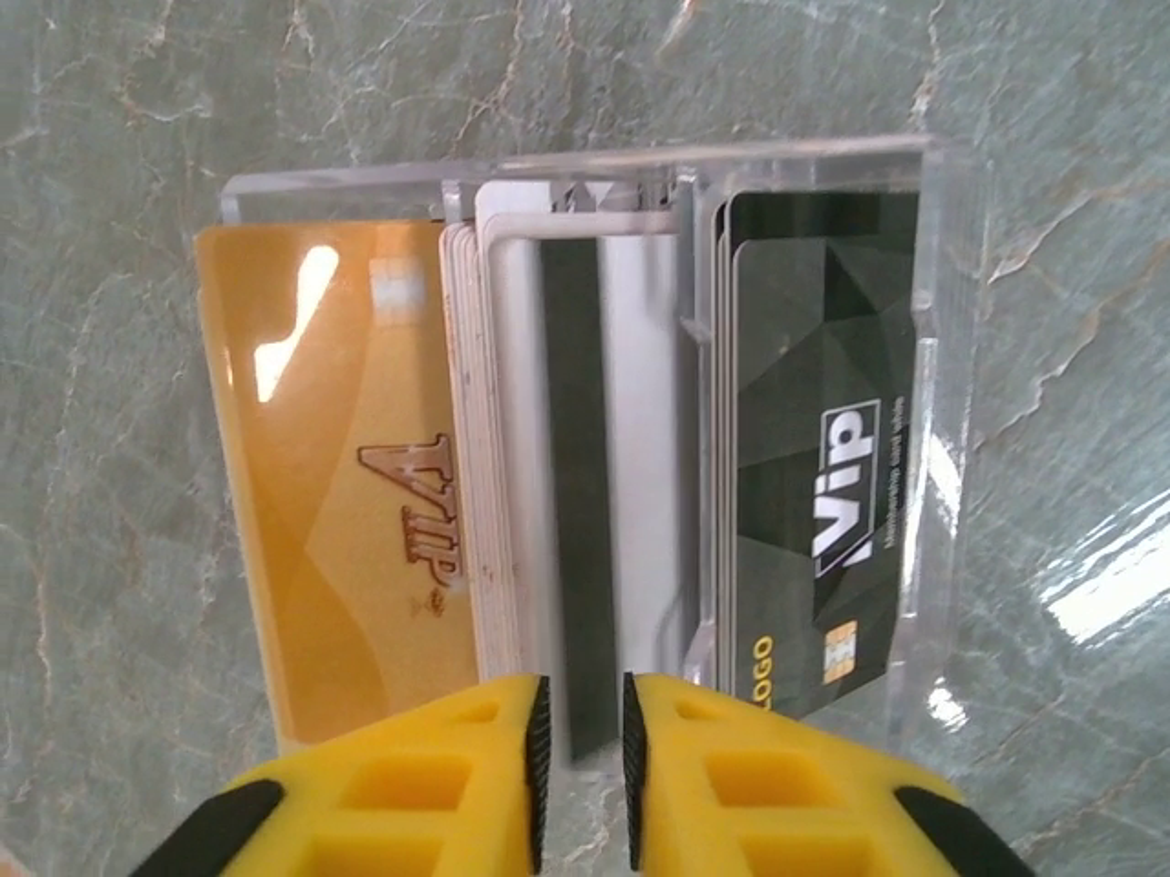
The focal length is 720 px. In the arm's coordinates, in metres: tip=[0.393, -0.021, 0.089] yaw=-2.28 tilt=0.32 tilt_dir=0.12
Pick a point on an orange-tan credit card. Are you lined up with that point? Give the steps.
Orange-tan credit card: at (322, 315)
Spot straight below the gripper: (624, 615)
Gap right in the picture: about -0.043 m
Gap up in the picture: about 0.050 m
Picture right, in the arm's axes = (cos(yaw), sin(yaw)) = (cos(-2.28), sin(-2.28)) = (-0.651, -0.759)
Picture up, in the arm's axes = (-sin(yaw), cos(yaw)) = (0.759, -0.651)
Move = gap right * picture right + gap up * picture up = -0.043 * (-0.651, -0.759) + 0.050 * (0.759, -0.651) = (0.066, 0.000) m
Goal = tip + move = (0.393, -0.021) + (0.066, 0.000) = (0.459, -0.021) m
Length of the move = sqrt(0.066^2 + 0.000^2) = 0.066 m
Lined up (within 0.02 m)? 0.066 >= 0.02, so no
